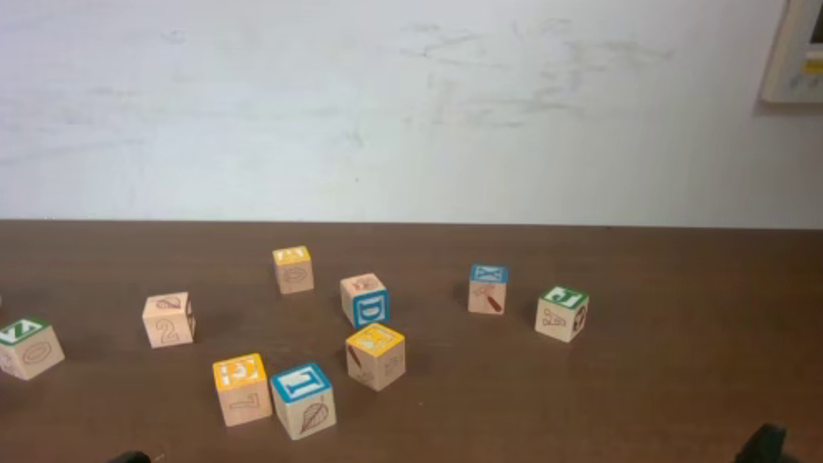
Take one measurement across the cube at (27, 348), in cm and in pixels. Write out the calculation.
True size ≈ 3.8 cm
Endpoints: (15, 324), (39, 372)
Size in pixels = √((39 − 15)² + (372 − 324)²) = 54 px
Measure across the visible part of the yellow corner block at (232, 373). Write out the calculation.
True size ≈ 3.0 cm
Endpoints: (214, 378), (262, 366)
Size in pixels = √((262 − 214)² + (378 − 366)²) = 49 px
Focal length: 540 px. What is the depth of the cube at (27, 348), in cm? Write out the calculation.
Depth = focal length × true size / size in pixels = 540 × 3.8 / 54 = 38.0 cm
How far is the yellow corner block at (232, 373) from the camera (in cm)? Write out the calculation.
Depth = focal length × true size / size in pixels = 540 × 3.0 / 49 = 33.1 cm
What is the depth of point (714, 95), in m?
0.545
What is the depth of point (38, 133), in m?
0.585
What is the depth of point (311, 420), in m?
0.332
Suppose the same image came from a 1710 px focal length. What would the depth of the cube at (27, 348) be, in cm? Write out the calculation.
Depth = focal length × true size / size in pixels = 1710 × 3.8 / 54 = 120.3 cm
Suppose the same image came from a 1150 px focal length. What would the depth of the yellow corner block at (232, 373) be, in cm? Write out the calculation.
Depth = focal length × true size / size in pixels = 1150 × 3.0 / 49 = 70.4 cm
